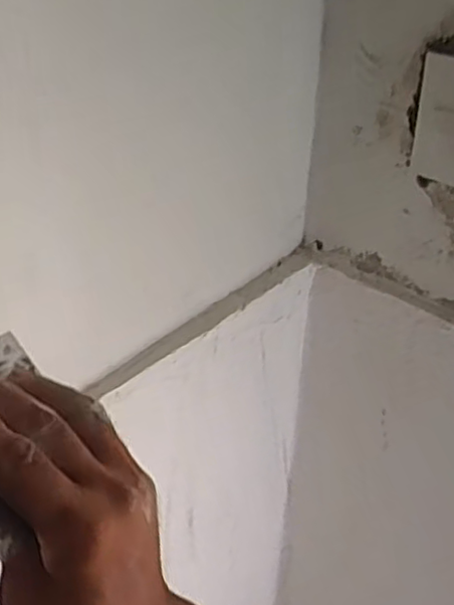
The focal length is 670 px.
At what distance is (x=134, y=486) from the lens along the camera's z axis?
31.6 centimetres

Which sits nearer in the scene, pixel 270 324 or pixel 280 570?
pixel 270 324

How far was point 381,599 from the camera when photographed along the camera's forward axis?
1031 mm

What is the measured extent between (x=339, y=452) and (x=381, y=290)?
0.928ft

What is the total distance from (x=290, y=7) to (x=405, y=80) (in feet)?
0.46

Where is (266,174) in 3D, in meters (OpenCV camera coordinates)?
(0.045, -0.146, 0.753)

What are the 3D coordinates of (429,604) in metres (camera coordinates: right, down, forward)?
(0.272, 0.404, 0.963)

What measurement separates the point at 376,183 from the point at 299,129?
4.09 inches

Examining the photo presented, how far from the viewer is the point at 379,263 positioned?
30.06 inches

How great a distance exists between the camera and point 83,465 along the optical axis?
0.30 metres

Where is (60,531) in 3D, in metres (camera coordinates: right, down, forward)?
(-0.068, 0.093, 0.282)

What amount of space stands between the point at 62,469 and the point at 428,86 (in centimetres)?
49.5

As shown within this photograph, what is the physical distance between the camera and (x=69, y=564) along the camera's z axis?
28.5cm

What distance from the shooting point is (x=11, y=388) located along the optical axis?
1.022 feet

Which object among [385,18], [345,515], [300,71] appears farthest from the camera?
[345,515]

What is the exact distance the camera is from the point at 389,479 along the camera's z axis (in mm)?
899

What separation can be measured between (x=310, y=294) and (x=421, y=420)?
0.639 feet

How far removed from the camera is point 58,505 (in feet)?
0.93

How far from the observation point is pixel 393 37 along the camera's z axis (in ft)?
2.04

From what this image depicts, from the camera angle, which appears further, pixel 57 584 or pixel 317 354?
pixel 317 354

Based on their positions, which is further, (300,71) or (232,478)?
(232,478)

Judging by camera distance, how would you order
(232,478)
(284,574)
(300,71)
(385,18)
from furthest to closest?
(284,574)
(232,478)
(300,71)
(385,18)

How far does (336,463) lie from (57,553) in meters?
0.72
